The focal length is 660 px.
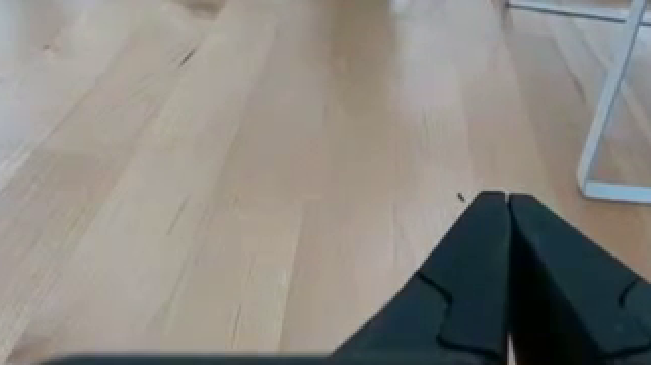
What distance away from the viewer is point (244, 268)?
1.012 ft

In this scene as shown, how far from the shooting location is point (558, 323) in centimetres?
7.1

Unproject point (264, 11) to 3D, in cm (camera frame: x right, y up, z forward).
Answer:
(-4.8, 14.1, 54.4)

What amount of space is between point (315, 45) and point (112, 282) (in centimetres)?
26.0

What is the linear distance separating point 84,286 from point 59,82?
180 millimetres

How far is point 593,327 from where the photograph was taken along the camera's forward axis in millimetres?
62

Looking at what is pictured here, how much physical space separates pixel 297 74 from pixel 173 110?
0.090 meters

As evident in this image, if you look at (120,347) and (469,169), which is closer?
(120,347)

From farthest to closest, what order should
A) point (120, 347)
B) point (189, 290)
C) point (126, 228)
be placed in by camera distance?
point (126, 228) → point (189, 290) → point (120, 347)

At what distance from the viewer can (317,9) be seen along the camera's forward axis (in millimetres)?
559

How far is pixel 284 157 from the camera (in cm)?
38.1

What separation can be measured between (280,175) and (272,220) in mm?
37

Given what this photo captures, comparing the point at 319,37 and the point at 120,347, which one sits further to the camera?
the point at 319,37

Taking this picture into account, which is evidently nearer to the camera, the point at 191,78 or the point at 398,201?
the point at 398,201

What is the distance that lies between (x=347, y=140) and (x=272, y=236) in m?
0.095

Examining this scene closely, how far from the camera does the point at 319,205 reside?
0.347m

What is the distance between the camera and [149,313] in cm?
28.6

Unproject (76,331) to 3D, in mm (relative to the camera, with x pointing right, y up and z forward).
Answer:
(-92, -55, 278)

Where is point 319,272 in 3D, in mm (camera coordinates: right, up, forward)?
(-1, -40, 308)

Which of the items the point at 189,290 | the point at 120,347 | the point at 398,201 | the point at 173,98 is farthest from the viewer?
the point at 173,98

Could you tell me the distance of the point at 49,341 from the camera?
27.4 cm

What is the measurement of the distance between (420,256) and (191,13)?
12.09 inches

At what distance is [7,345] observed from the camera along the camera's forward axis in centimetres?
27.2
